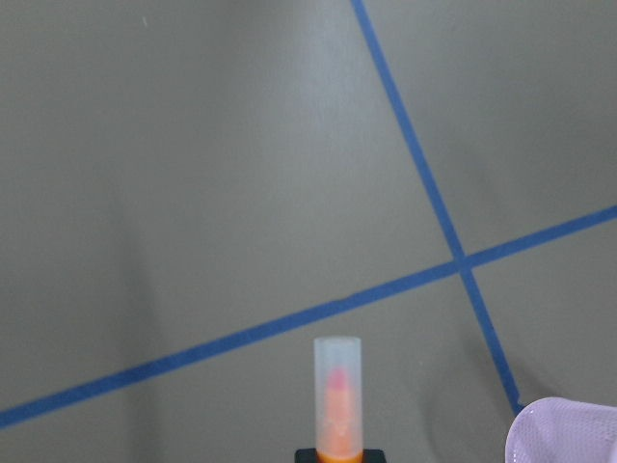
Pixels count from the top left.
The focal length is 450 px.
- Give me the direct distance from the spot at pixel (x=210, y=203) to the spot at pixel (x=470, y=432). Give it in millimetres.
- About 247 millimeters, straight-line.
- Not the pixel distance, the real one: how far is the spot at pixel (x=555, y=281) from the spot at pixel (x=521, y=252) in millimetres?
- roughly 35 millimeters
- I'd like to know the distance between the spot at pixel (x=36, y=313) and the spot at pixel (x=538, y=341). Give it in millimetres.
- Looks like 357 millimeters.
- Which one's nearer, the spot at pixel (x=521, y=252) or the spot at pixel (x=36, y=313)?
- the spot at pixel (x=36, y=313)
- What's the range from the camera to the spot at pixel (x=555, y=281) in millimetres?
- Approximately 350 millimeters.
